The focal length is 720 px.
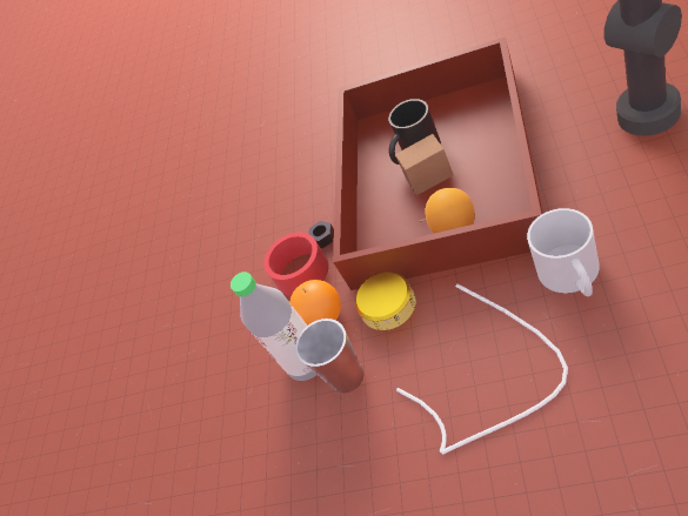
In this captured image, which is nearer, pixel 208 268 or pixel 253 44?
pixel 208 268

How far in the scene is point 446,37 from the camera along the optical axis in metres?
1.409

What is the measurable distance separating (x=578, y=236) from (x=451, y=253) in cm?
17.2

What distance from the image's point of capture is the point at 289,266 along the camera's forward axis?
1195mm

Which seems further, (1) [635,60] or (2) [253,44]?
(2) [253,44]

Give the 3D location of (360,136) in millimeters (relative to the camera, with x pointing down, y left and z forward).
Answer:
(-221, -30, 1321)

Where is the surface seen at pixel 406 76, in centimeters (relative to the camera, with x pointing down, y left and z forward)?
(-31.8, -10.9, 127.6)

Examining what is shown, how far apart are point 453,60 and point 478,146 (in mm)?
167

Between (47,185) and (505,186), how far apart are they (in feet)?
3.493

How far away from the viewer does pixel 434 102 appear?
1.301 meters

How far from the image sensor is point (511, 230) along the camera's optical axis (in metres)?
1.001

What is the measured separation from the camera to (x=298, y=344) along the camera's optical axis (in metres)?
0.962

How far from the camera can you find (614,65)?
47.12 inches

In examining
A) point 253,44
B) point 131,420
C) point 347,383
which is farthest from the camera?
point 253,44

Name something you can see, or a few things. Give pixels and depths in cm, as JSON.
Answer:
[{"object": "bottle", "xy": [272, 323], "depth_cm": 93.7}, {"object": "nut", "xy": [319, 230], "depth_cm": 120.7}, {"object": "mug", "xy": [413, 133], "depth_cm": 117.4}]

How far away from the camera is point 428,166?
1.146 meters

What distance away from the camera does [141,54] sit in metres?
1.842

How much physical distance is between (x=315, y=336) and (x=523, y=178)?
41.2cm
